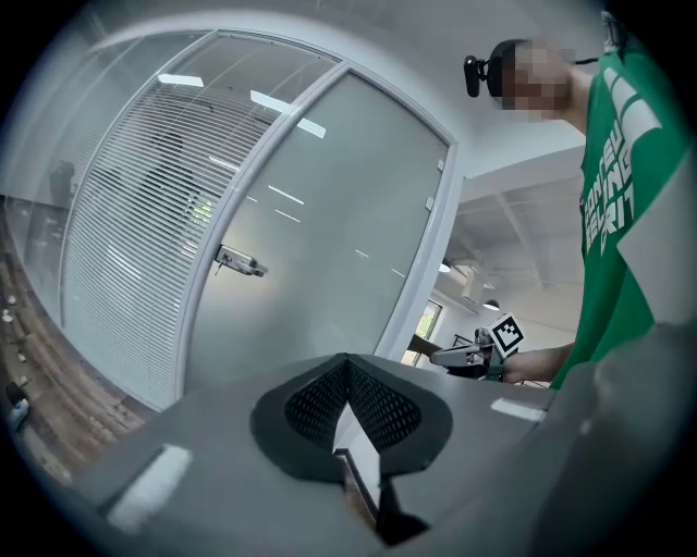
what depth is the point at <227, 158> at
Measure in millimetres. 470 mm
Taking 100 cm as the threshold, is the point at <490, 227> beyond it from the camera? Yes
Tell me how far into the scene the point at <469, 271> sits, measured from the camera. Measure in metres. 2.889 m
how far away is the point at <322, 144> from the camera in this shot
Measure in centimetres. 61.7 cm
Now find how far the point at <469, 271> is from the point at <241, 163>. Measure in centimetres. 374.6 cm
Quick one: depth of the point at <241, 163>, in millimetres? 493 mm
